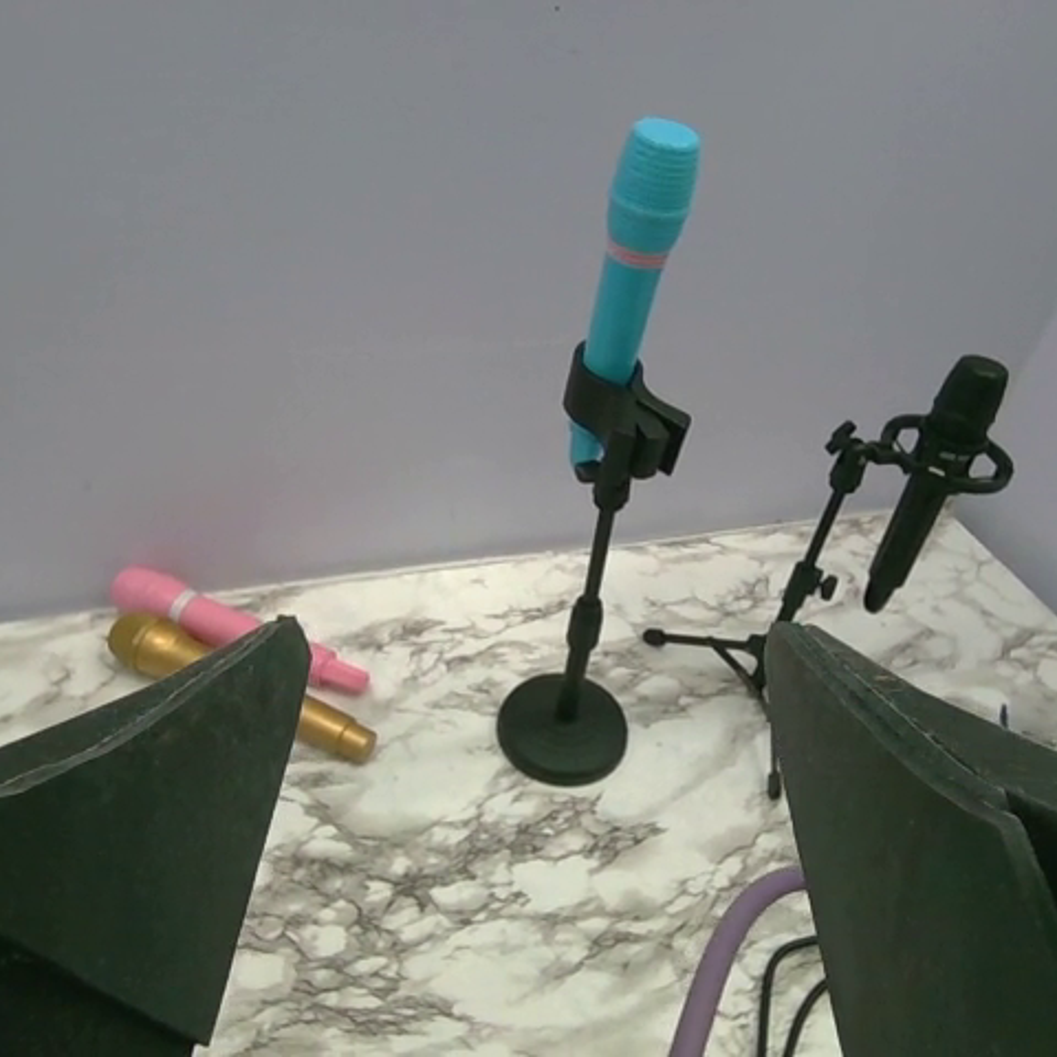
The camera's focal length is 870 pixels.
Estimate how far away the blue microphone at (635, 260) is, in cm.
48.7
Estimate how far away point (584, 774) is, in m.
0.69
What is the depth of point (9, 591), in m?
0.72
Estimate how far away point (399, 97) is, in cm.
58.8
